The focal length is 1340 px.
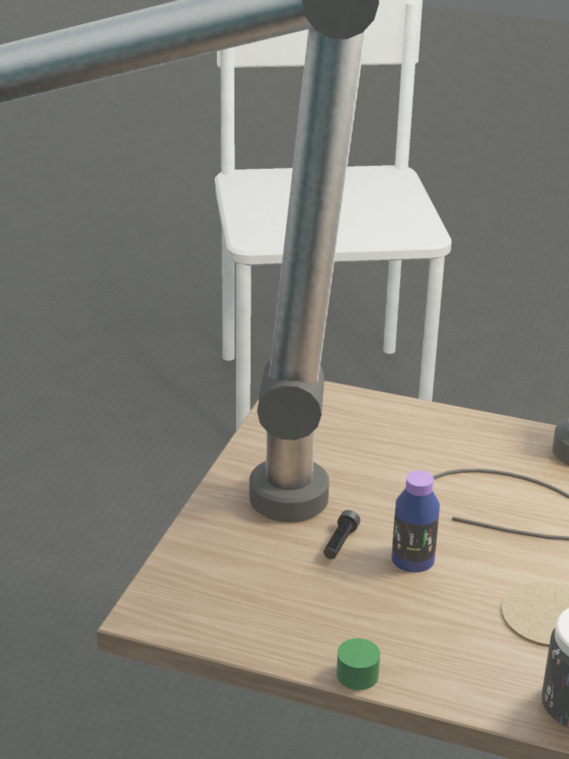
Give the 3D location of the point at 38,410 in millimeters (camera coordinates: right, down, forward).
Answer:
(-534, 67, 2904)

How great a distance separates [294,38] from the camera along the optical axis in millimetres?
2743

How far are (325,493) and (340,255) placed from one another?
1.050 m

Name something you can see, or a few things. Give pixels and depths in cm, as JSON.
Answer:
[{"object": "cylinder", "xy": [358, 664], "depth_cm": 133.0}, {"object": "bolt", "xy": [341, 532], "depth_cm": 153.1}]

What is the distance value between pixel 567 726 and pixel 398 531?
293 mm

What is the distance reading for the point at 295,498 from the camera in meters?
1.560

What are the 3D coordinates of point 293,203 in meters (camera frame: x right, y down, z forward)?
(0.010, -0.184, 1.398)

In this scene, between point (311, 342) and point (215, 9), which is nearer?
point (215, 9)

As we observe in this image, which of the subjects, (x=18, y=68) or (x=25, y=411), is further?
(x=25, y=411)

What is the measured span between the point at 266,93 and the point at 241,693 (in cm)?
294.9

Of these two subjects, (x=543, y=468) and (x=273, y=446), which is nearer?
(x=273, y=446)

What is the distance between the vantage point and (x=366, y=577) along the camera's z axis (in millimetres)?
1494

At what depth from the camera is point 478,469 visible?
1.670 meters

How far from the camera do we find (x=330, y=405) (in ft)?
5.909

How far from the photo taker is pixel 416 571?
4.923 feet

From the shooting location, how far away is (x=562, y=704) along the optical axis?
1286 millimetres

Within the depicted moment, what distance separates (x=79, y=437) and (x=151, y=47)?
1.601m

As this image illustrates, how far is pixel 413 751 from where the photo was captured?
207.7 cm
